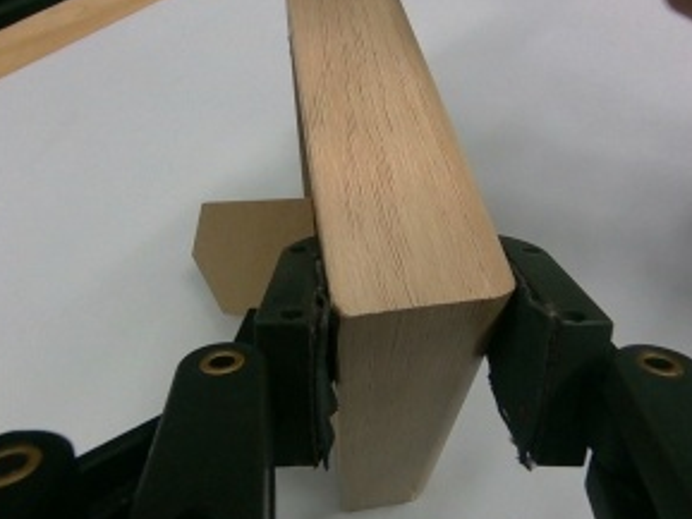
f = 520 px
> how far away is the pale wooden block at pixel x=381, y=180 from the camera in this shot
~8.1 centimeters.
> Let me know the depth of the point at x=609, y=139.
~27.6 centimeters.
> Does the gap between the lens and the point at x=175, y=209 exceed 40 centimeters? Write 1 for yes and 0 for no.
0
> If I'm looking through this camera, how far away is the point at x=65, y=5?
~41.4 centimeters.
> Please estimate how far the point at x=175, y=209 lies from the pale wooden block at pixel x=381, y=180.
~19.2 centimeters.
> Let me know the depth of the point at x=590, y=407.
~6.6 centimeters.
